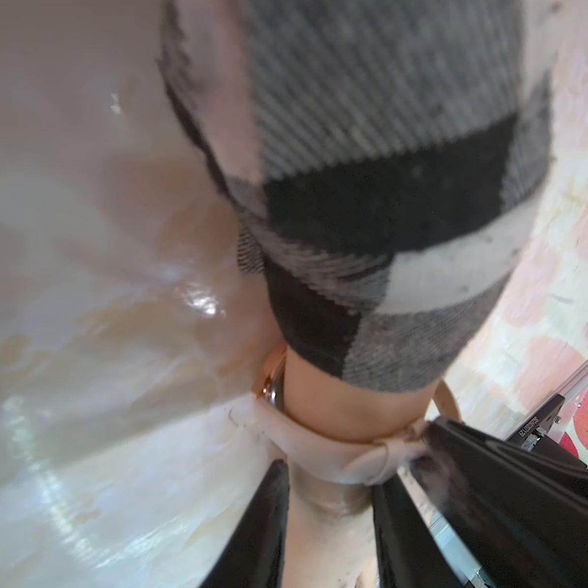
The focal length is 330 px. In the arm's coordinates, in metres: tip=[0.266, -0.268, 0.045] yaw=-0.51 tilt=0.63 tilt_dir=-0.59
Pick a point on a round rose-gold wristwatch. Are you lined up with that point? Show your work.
Round rose-gold wristwatch: pixel (272, 386)
Where the gripper would land if lowered straight down: (334, 475)
Gap right in the picture ≈ -0.006 m
Gap up in the picture ≈ 0.016 m
Picture right, in the arm's axes = (cos(yaw), sin(yaw)) = (cos(-0.51), sin(-0.51)) = (0.873, -0.488)
Picture up, in the arm's axes = (-sin(yaw), cos(yaw)) = (0.488, 0.873)
Move = gap right × picture right + gap up × picture up = -0.006 × (0.873, -0.488) + 0.016 × (0.488, 0.873) = (0.003, 0.017) m
Goal = tip + move = (0.266, -0.268) + (0.003, 0.017) = (0.269, -0.251) m
Distance to move = √(0.003² + 0.017²) = 0.017 m
Lined up (within 0.02 m)? 0.017 < 0.02, so yes
